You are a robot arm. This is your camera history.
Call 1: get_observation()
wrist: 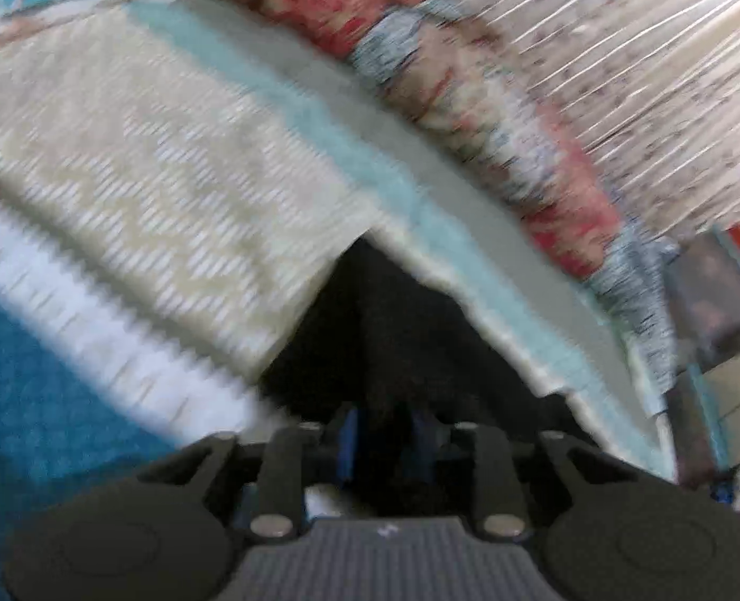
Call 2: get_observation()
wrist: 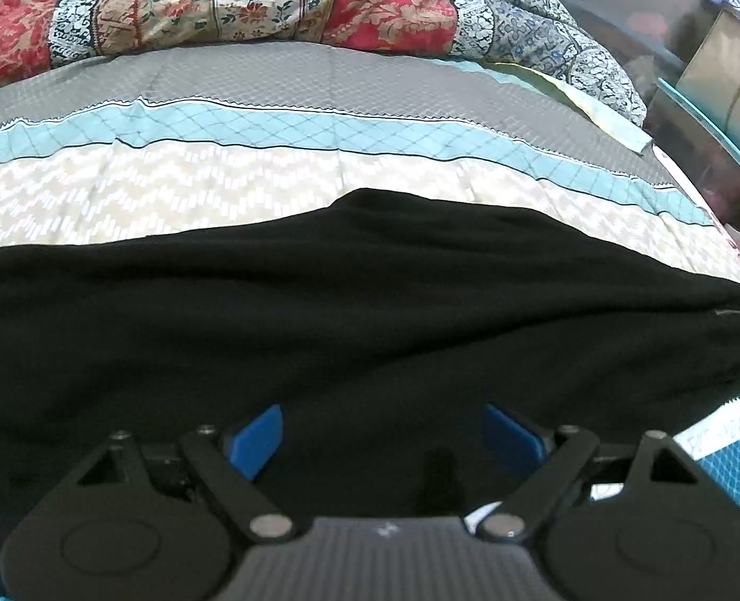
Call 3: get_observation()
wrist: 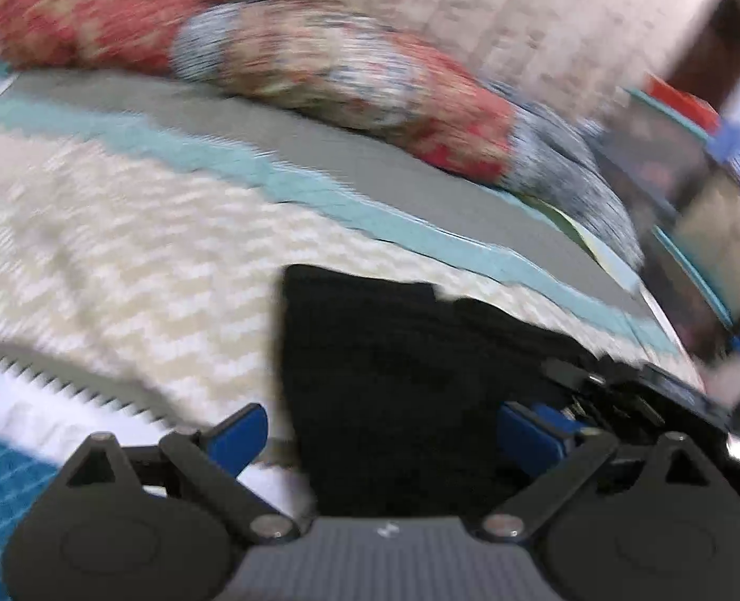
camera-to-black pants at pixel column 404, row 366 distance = 264 millimeters
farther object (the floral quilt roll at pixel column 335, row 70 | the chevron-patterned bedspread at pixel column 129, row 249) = the floral quilt roll
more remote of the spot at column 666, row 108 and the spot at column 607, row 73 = the spot at column 607, row 73
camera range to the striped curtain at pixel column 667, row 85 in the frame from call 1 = 924 millimeters
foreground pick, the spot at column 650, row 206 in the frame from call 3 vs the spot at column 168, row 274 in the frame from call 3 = the spot at column 168, row 274 in the frame from call 3
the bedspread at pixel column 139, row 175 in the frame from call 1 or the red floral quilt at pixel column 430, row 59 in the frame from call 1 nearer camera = the bedspread
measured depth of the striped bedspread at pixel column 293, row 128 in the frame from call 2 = 361 millimeters
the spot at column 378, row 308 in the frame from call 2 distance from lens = 216 millimeters
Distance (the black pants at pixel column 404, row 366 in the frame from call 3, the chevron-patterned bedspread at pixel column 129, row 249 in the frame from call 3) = 218 millimeters
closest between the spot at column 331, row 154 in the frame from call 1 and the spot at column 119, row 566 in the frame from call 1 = the spot at column 119, row 566 in the frame from call 1
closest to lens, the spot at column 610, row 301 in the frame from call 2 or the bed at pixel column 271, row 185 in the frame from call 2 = the spot at column 610, row 301 in the frame from call 2
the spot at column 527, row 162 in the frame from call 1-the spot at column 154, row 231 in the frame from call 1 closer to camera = the spot at column 154, row 231 in the frame from call 1
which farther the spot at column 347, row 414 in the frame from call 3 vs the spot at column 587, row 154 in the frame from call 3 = the spot at column 587, row 154 in the frame from call 3
